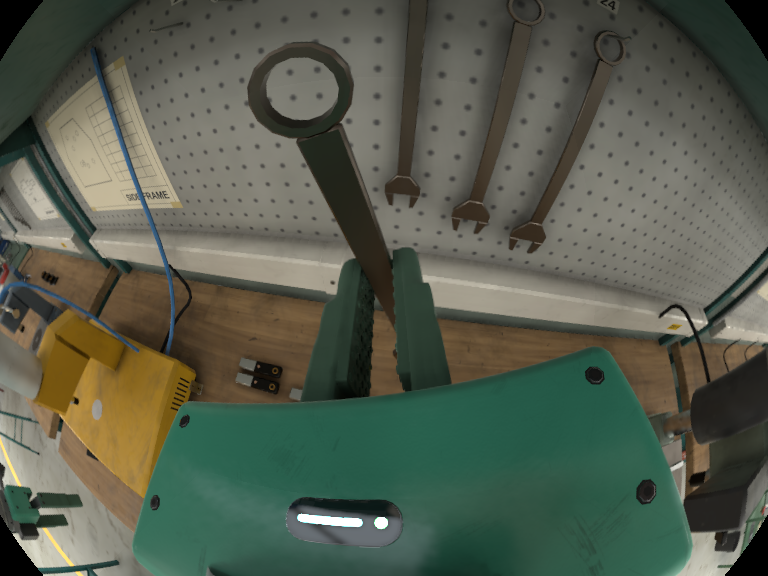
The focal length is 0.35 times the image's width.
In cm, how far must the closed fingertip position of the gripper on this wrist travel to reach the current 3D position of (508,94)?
19.1

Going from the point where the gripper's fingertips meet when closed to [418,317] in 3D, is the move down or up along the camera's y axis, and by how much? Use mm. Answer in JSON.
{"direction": "down", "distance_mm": 26}

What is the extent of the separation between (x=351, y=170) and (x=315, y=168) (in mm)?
11

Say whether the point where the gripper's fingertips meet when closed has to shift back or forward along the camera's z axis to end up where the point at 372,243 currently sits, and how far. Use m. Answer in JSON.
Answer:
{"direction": "back", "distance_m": 0.043}

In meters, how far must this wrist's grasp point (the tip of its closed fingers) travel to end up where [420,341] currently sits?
0.079

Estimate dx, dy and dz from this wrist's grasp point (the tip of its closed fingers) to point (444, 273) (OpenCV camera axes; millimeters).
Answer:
(90, -4, 246)

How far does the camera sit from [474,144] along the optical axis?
0.249 meters

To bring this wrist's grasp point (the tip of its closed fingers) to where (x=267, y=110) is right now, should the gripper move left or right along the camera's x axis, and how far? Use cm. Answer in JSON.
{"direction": "left", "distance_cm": 2.9}

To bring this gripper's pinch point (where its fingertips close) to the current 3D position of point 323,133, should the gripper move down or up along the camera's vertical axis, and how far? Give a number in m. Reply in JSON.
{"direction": "up", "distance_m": 0.024}

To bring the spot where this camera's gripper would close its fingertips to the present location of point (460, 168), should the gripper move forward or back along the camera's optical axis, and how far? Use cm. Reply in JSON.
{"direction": "forward", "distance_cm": 13.2}

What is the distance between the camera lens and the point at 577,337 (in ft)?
1.836

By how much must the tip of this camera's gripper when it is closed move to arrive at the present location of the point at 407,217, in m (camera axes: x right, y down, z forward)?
(0.032, -0.078, 0.207)

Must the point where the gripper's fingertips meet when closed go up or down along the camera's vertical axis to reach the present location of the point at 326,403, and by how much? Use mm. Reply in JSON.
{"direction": "down", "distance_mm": 41}

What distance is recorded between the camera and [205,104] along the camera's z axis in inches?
8.78

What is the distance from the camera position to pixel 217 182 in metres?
0.329

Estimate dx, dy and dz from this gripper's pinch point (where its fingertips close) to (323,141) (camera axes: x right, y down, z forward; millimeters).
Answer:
(-16, -22, -81)

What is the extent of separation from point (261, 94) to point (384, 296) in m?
0.106

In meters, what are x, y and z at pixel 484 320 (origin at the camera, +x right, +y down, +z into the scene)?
(0.230, 0.074, 0.583)

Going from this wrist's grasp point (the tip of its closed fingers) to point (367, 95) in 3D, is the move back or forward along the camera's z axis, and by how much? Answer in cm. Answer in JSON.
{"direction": "forward", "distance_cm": 7.5}
